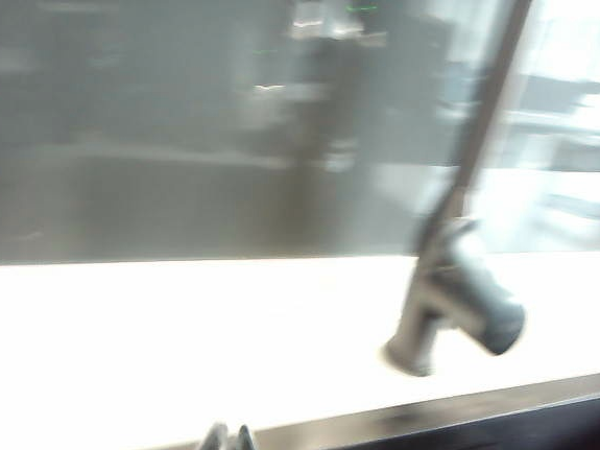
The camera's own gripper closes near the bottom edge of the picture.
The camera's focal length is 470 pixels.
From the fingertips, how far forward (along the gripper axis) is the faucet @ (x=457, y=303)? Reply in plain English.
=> Projected onto the approach axis, the distance from the fingertips to the faucet @ (x=457, y=303) comes to 7.2 inches.
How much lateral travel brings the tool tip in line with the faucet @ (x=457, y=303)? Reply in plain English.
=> The lateral offset of the faucet @ (x=457, y=303) from the gripper fingertips is 4.7 inches to the right.
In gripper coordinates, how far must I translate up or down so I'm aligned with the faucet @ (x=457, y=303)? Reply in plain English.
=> The up/down move of the end effector in its own frame that lines it up with the faucet @ (x=457, y=303) is 3.7 inches down.
